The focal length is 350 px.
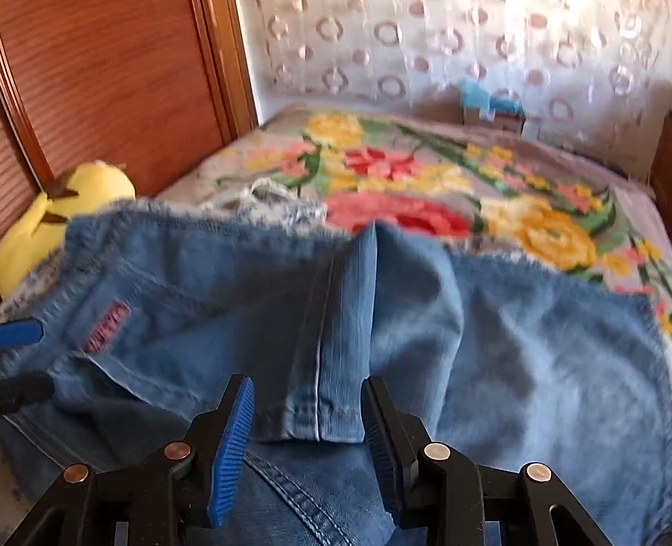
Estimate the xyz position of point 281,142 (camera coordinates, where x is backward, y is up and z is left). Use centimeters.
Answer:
(-102.2, 40.6, 16.2)

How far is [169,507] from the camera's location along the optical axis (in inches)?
2.01

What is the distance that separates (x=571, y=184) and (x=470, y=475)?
1.116 m

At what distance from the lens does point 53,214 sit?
1.598 feet

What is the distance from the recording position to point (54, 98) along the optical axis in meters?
0.499

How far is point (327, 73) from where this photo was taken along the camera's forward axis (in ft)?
5.615

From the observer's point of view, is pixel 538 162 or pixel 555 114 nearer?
pixel 538 162

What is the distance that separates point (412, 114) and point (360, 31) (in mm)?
526

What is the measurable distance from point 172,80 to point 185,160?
0.260 m

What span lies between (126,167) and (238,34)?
1.406 metres

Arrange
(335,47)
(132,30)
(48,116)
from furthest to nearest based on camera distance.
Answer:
(335,47) > (132,30) > (48,116)

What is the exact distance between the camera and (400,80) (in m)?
1.610

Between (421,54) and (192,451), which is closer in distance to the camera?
(192,451)

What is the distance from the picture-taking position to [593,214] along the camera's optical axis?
0.768 metres

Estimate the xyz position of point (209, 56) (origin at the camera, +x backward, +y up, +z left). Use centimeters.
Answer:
(-91.4, 70.4, 38.7)

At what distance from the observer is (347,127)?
3.532 feet

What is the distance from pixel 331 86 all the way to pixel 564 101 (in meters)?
1.257

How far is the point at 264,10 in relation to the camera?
1.507 metres

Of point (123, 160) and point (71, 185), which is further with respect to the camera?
point (123, 160)

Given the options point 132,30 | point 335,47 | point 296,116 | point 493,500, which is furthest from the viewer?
point 335,47

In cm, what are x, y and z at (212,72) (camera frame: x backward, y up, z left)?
(-95.6, 66.5, 38.3)

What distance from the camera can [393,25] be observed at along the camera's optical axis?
1.401 meters

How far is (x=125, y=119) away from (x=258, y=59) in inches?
53.52
